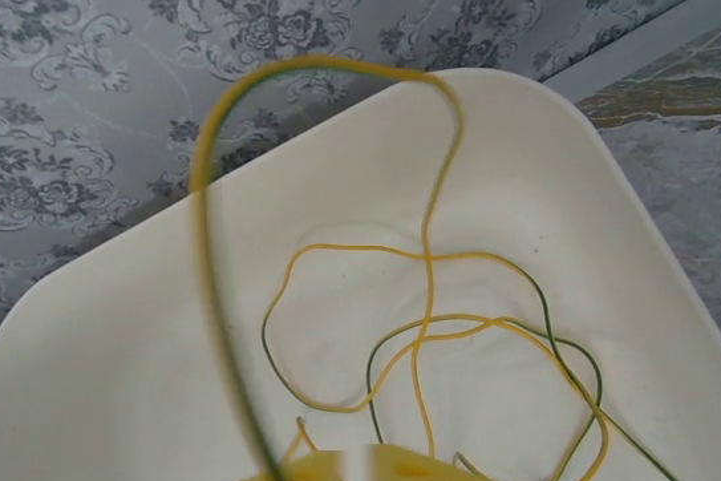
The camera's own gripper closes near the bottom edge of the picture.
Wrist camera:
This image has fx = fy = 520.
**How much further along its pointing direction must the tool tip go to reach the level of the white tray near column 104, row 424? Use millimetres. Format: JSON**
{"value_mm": 128}

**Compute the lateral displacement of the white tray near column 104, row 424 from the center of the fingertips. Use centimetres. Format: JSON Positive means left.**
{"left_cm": 12.1}

